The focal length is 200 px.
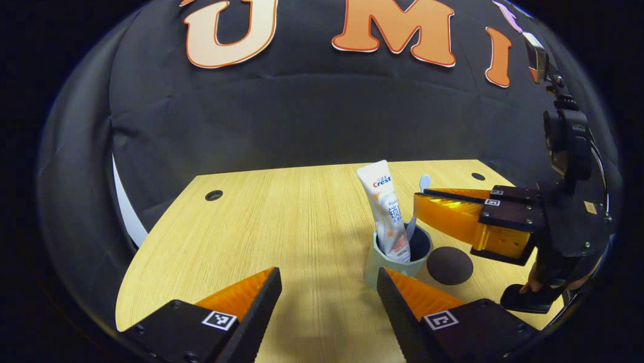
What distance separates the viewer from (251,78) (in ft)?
1.450

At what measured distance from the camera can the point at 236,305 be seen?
0.273ft

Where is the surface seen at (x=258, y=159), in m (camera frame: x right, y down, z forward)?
(-0.207, -0.083, 0.606)

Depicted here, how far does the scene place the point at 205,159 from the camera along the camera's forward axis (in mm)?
576

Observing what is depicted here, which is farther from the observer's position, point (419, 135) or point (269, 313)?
point (419, 135)

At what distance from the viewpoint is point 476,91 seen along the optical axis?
0.460 meters

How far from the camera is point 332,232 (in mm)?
380

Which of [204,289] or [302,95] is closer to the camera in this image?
[204,289]

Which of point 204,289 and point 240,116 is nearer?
point 204,289

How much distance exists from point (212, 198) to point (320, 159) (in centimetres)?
36.0

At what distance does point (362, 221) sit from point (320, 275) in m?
0.169

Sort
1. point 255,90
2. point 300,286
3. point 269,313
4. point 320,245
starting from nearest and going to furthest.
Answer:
point 269,313
point 300,286
point 320,245
point 255,90

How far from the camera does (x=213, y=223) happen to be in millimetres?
401

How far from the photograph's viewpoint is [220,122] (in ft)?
1.670

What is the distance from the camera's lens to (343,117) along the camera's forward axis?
1.774 ft

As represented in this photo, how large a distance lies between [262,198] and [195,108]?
0.380 m

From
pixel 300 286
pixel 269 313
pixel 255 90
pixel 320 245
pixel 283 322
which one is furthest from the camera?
pixel 255 90

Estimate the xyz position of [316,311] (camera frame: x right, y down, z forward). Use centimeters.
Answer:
(-1.0, 20.6, 22.0)

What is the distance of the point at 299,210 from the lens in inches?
17.84

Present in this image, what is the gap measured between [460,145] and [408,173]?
0.945 feet

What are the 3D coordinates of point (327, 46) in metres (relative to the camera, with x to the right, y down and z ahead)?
(0.012, -0.404, 0.403)

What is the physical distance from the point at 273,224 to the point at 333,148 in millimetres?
330

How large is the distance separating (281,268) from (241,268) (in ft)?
0.239
